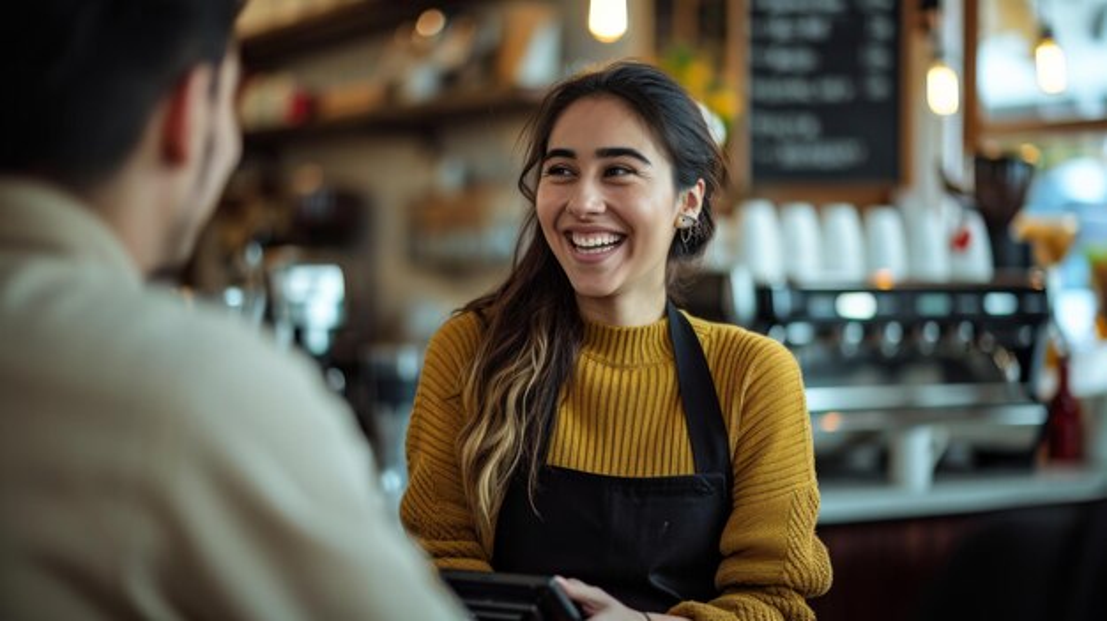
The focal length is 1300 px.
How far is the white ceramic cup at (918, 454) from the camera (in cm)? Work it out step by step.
Edge pixels: (918, 425), (918, 492)
Actual size ≈ 15.8 cm
Apparent size = 492 − 425 = 67 px
Depth = focal length × actual size / apparent size = 1300 × 15.8 / 67 = 306.6 cm
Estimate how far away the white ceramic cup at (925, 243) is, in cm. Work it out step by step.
Edge pixels: (925, 206), (930, 281)
Actual size ≈ 21.1 cm
Apparent size = √((930 − 925)² + (281 − 206)²) = 75 px
Depth = focal length × actual size / apparent size = 1300 × 21.1 / 75 = 365.7 cm
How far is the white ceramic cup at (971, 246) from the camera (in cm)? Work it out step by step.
Edge pixels: (966, 209), (973, 282)
Actual size ≈ 20.6 cm
Apparent size = √((973 − 966)² + (282 − 209)²) = 73 px
Depth = focal length × actual size / apparent size = 1300 × 20.6 / 73 = 366.8 cm
